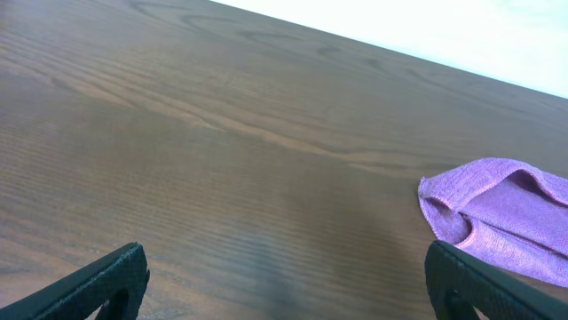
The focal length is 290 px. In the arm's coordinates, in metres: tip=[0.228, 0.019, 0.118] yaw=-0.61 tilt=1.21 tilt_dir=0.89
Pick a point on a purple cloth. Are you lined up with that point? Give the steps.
Purple cloth: at (493, 204)
Going straight down, the gripper lands: below the image
Gap right in the image ≈ 0.226 m
Gap up in the image ≈ 0.123 m
Image right, in the arm's axes = (cos(yaw), sin(yaw)) = (cos(-0.61), sin(-0.61)) = (0.820, -0.573)
Image up, in the arm's axes = (-sin(yaw), cos(yaw)) = (0.573, 0.820)
Move = gap right * image right + gap up * image up = 0.226 * (0.820, -0.573) + 0.123 * (0.573, 0.820) = (0.256, -0.029) m
Target = tip + move = (0.228, 0.019) + (0.256, -0.029) = (0.484, -0.010) m
Distance to move = sqrt(0.256^2 + (-0.029)^2) = 0.258 m
Lined up (within 0.02 m)? 0.258 >= 0.02, so no
